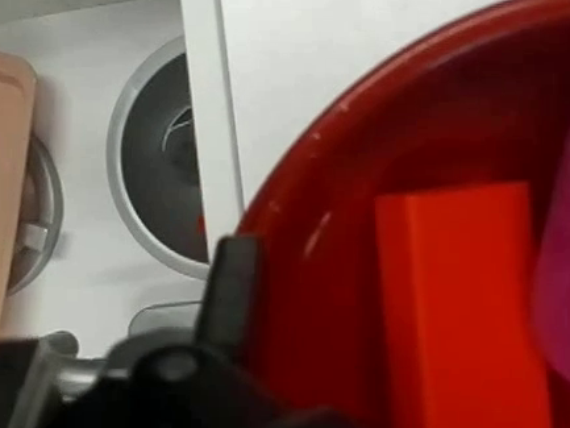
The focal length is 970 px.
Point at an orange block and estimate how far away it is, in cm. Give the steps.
Location: (456, 242)
Opposite edges: (386, 344), (531, 333)
Apparent span = √((531 − 386)² + (344 − 333)²) = 145 px
Actual span ≈ 2.8 cm
Distance from the camera = focal length × actual span ÷ apparent span = 970 × 2.8 ÷ 145 = 18.7 cm
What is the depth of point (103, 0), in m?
1.126
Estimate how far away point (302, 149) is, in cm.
17.4
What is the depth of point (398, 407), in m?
0.193
